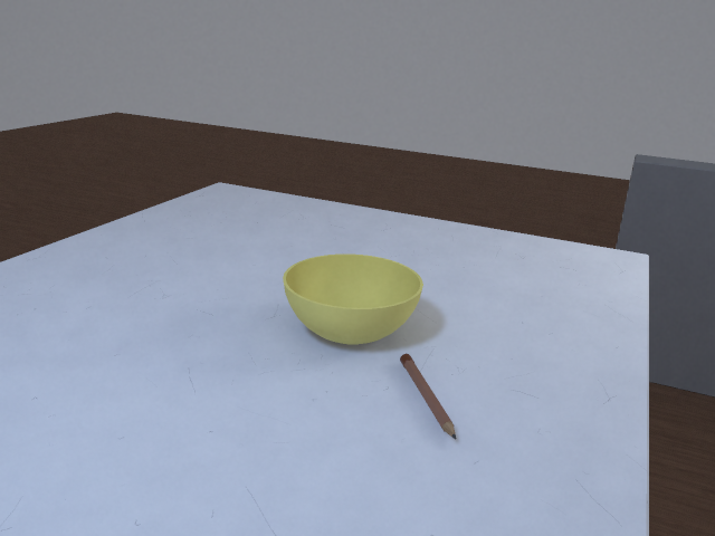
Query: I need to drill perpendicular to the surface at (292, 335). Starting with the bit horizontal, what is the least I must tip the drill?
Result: about 90 deg
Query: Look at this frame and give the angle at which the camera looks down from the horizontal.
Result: about 22 deg
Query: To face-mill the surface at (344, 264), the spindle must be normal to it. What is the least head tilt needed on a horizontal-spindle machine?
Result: about 12 deg
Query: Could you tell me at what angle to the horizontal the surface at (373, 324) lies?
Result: about 70 deg
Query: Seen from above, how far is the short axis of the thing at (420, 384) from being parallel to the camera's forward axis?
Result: about 76 deg
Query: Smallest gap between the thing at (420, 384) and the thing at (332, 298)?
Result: about 27 millimetres
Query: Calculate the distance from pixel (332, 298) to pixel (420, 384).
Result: about 179 millimetres
